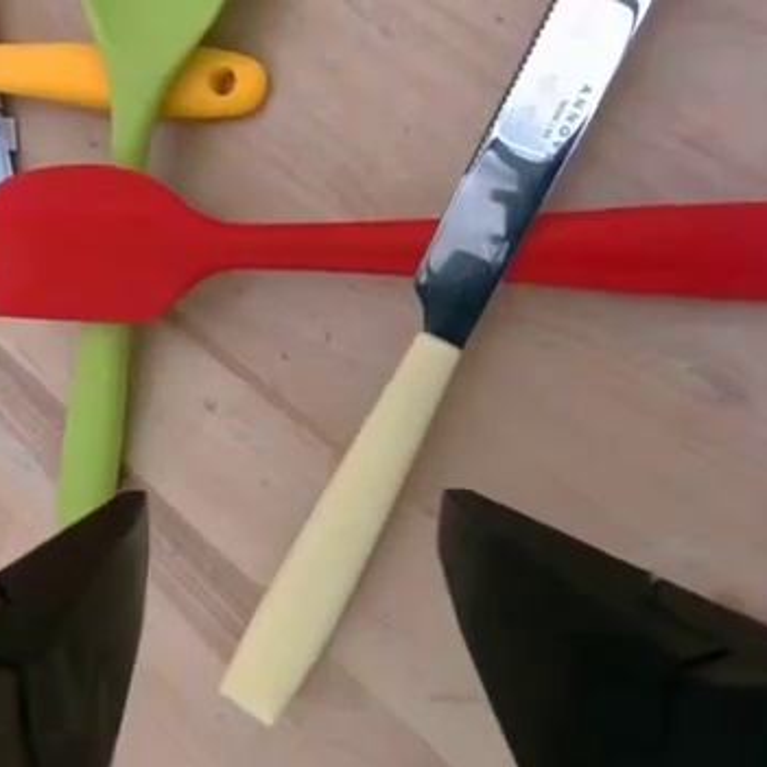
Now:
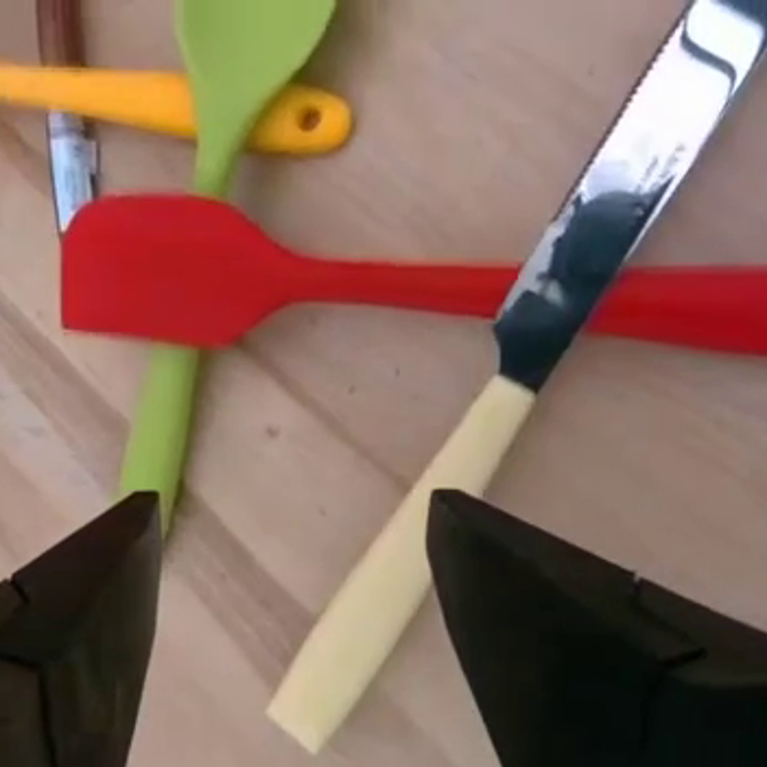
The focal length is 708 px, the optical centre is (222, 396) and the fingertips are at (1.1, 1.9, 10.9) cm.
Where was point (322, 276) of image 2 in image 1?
[246, 242]
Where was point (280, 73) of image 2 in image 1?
[189, 35]
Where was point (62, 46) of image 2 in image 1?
out of view
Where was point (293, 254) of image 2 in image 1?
[216, 221]
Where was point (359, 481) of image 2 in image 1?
[298, 450]
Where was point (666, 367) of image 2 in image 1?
[586, 312]
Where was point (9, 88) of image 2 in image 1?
out of view
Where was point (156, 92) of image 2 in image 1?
[67, 63]
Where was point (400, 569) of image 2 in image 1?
[344, 536]
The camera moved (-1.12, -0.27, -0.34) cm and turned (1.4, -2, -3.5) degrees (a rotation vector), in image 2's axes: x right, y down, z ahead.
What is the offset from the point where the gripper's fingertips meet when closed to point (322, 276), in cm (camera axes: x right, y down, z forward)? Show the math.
Match in image 1: (246, 242)
Lens distortion: small
Corrected for the turn = (246, 242) rotated by (-1.4, 2, 3.5) degrees = (279, 262)
Shift in x = 279 − 322 = -43 px
Pixels from centre = 279 − 222 = 57 px
Depth = (focal length × move right − pixels from centre × move ahead) / shift = (708 × (-1.12) − 57 × (-0.34)) / (-43) = (-792.96 − (-19.38)) / (-43) = -773.58 / (-43) = 18.0 cm
Right of the camera = (x − centre x) × depth / focal length = (322 − 222) × 18.0 / 708 = 2.5 cm
Down from the camera = (y − centre y) × depth / focal length = (276 − 396) × 18.0 / 708 = -3.1 cm
Offset = (right, down, depth) − fingertips = (2.5, -3.1, 18.0) − (1.1, 1.9, 10.9) = (1.4, -5.0, 7.1) cm
Would closing now pinch that exact spot? no
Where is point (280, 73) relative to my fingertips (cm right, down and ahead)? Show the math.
Match in image 1: (189, 35)
Lens distortion: small
Corrected for the turn = (189, 35) rotated by (-1.4, 2, 3.5) degrees = (235, 56)
Shift in x = 235 − 280 = -45 px
Pixels from centre = 235 − 222 = 13 px
Depth = (focal length × move right − pixels from centre × move ahead) / shift = (708 × (-1.12) − 13 × (-0.34)) / (-45) = (-792.96 − (-4.42)) / (-45) = -788.54 / (-45) = 17.5 cm
Right of the camera = (x − centre x) × depth / focal length = (280 − 222) × 17.5 / 708 = 1.4 cm
Down from the camera = (y − centre y) × depth / focal length = (73 − 396) × 17.5 / 708 = -8.0 cm
Offset = (right, down, depth) − fingertips = (1.4, -8.0, 17.5) − (1.1, 1.9, 10.9) = (0.3, -9.9, 6.6) cm
Would closing now pinch that exact spot? no
